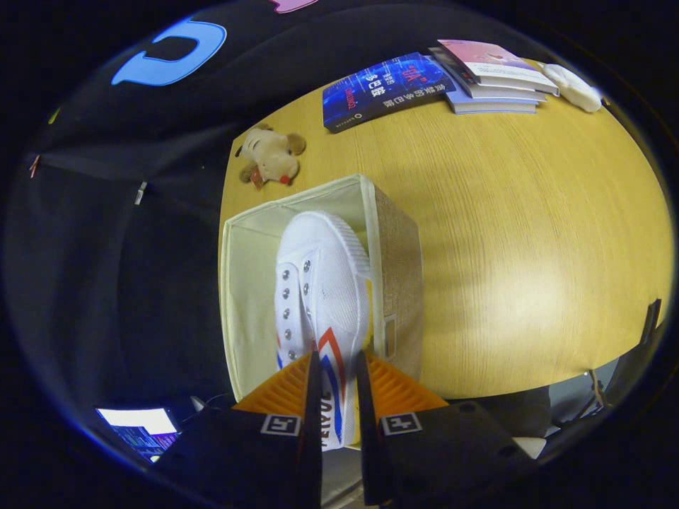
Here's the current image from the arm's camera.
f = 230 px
Operator: Distance of pixel (x=370, y=373) from camera < 23 centimeters? Return a boolean.
Robot: True
Operator: Give the pixel coordinates of the small plush toy.
Robot: (x=269, y=158)
